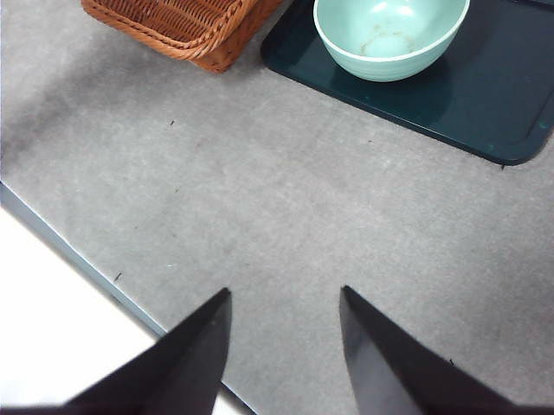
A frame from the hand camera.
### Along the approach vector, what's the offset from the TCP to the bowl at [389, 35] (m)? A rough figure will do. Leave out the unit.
0.29

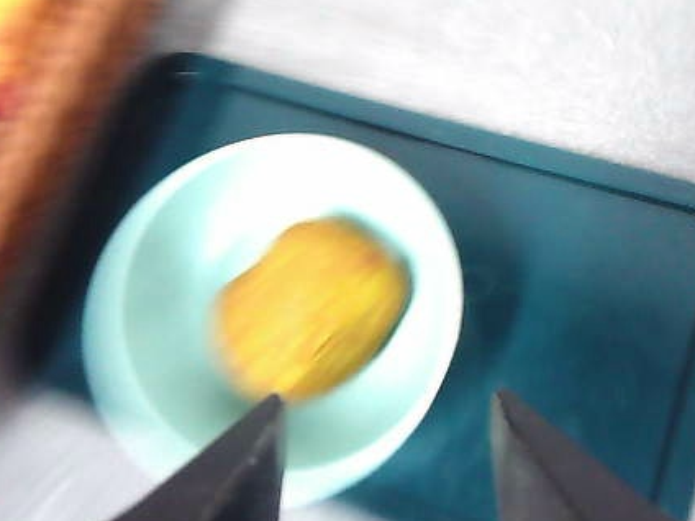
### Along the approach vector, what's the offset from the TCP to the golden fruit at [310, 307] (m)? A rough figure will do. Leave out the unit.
0.12

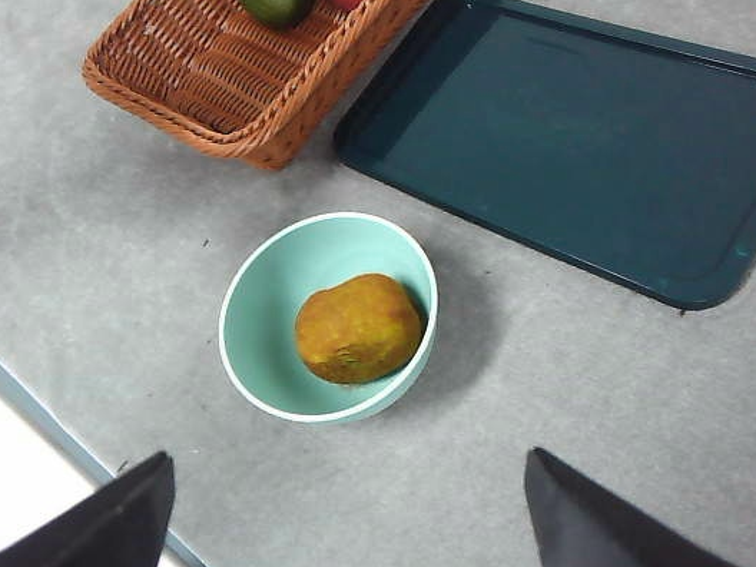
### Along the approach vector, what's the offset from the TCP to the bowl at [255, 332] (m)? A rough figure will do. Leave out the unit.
0.23

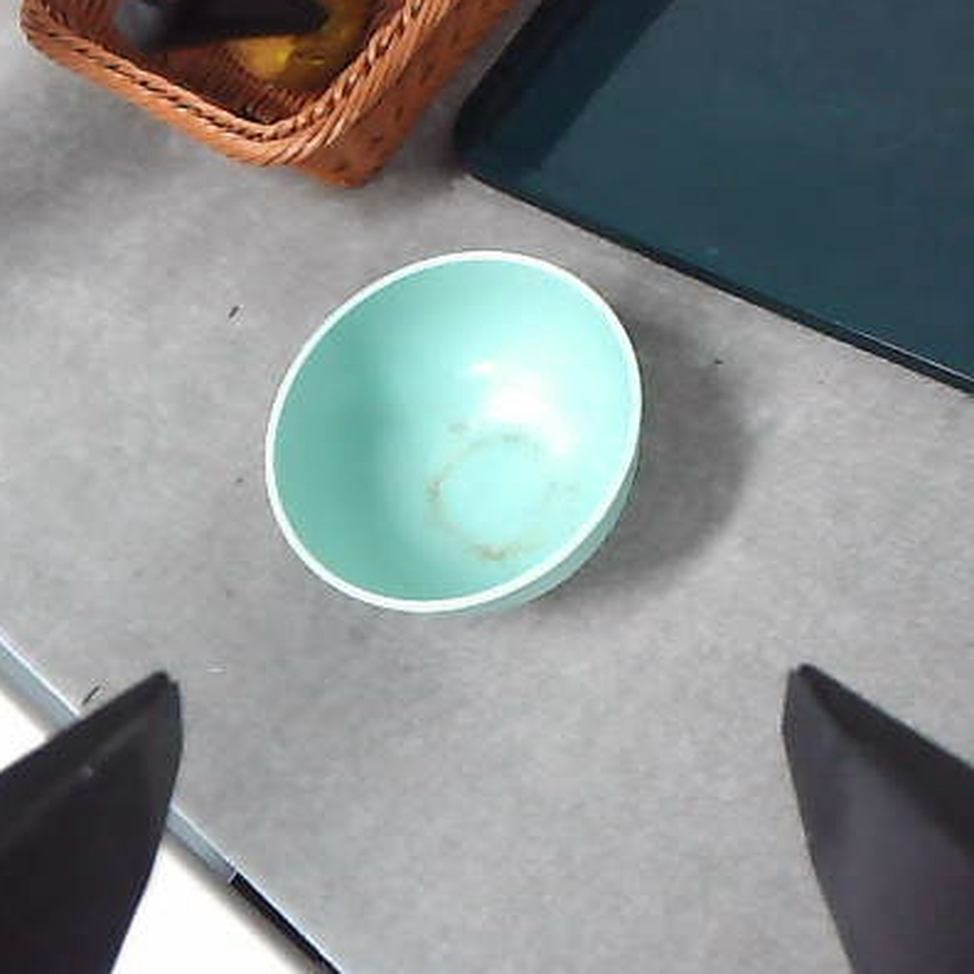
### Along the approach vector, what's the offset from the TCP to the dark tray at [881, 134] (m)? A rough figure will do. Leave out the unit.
0.30

